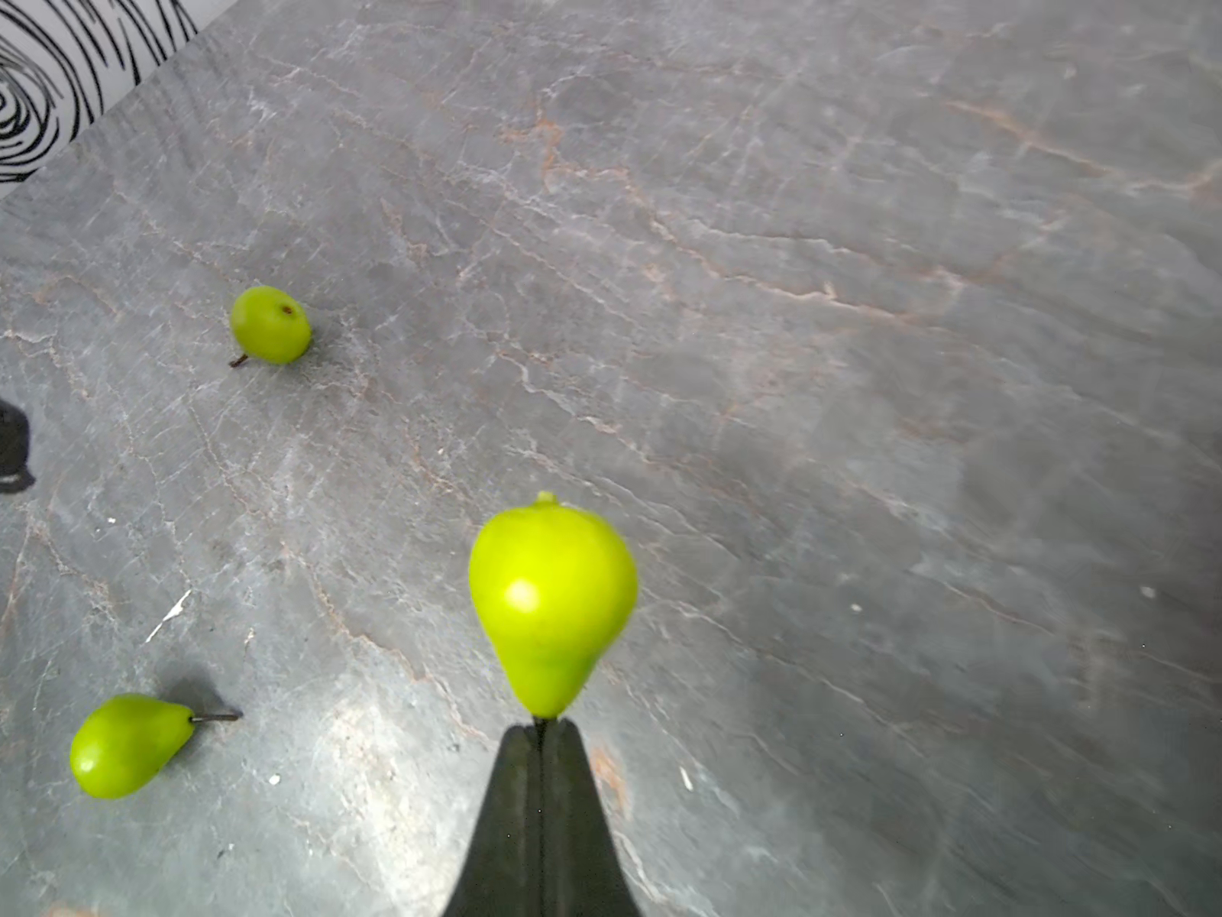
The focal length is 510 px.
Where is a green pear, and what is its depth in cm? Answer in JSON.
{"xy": [137, 730], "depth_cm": 17.9}
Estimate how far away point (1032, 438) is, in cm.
16.3
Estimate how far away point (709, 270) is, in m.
0.21
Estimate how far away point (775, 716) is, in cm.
15.6
